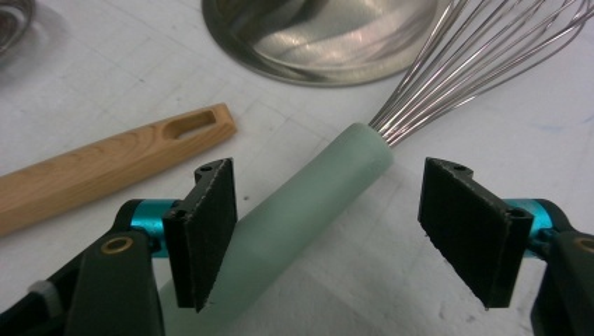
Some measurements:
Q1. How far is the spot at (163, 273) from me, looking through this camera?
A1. ~10.4 centimeters

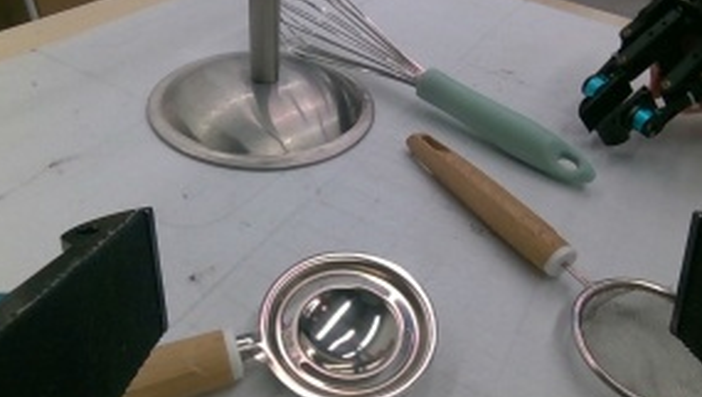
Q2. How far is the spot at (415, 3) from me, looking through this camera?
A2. ~53.1 centimeters

